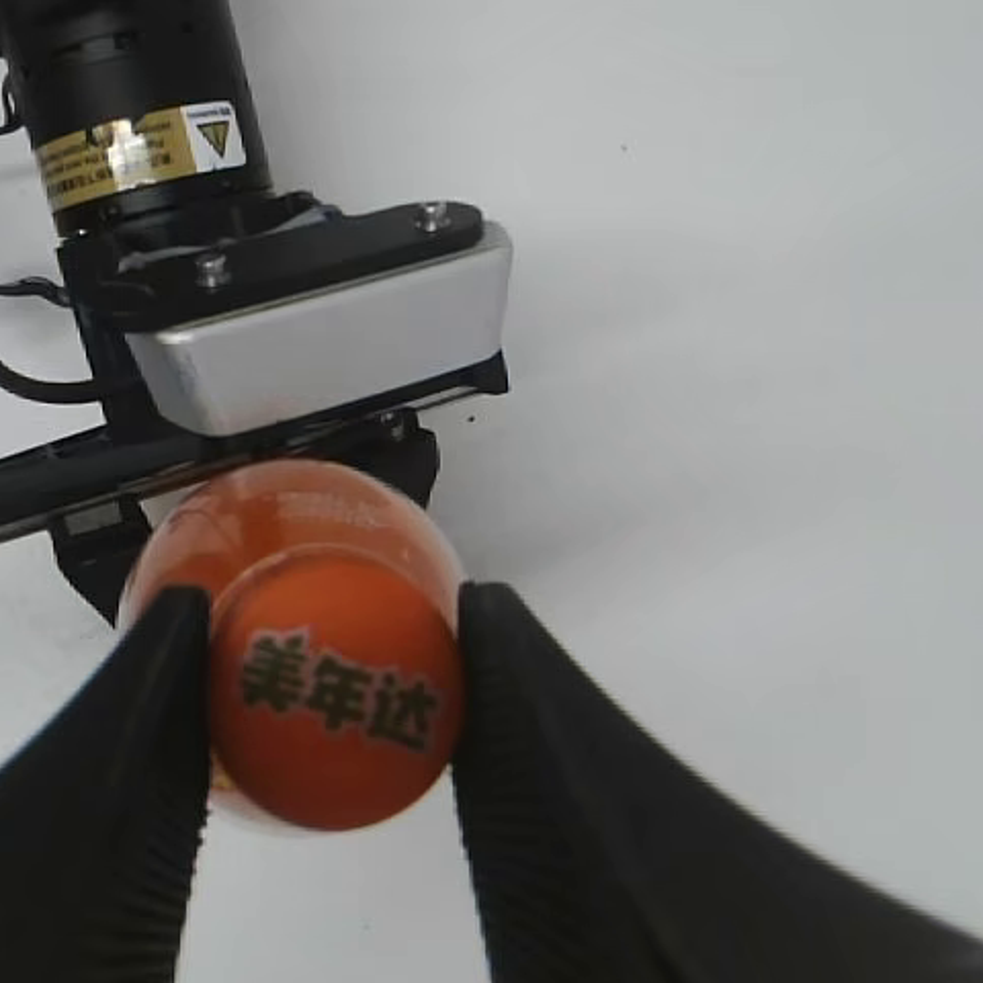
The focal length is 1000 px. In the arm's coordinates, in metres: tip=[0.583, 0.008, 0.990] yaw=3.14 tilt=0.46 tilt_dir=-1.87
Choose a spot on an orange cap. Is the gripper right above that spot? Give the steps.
Orange cap: pixel (332, 699)
Spot straight below the gripper: (339, 670)
Offset right in the picture ≈ -0.003 m
Offset up in the picture ≈ 0.000 m
Picture right, in the arm's axes = (cos(yaw), sin(yaw)) = (cos(3.14), sin(3.14)) = (-1.000, 0.002)
Picture up, in the arm's axes = (-sin(yaw), cos(yaw)) = (-0.002, -1.000)
Move = offset right × picture right + offset up × picture up = -0.003 × (-1.000, 0.002) + 0.000 × (-0.002, -1.000) = (0.003, 0.000) m
Goal = tip + move = (0.583, 0.008) + (0.003, 0.000) = (0.586, 0.008) m
Length of the move = √(0.003² + 0.000²) = 0.003 m
Lined up (within 0.02 m)? 0.003 < 0.02, so yes
